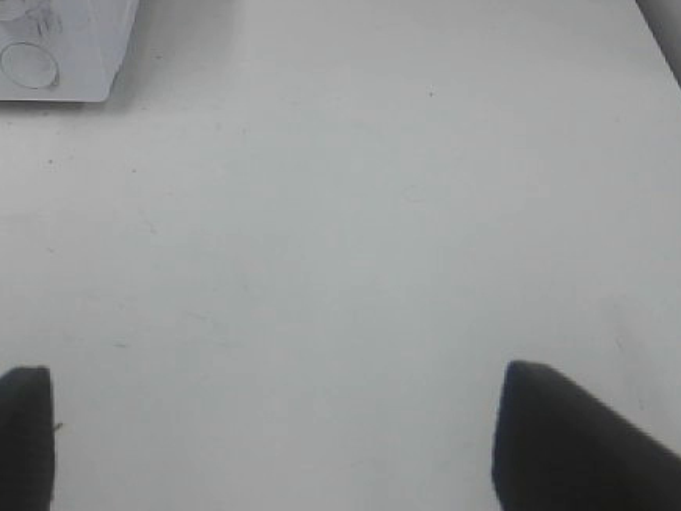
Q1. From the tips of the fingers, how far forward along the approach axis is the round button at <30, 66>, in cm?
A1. About 40.6 cm, forward only.

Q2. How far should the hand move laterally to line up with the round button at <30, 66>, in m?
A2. 0.148 m to the left, roughly.

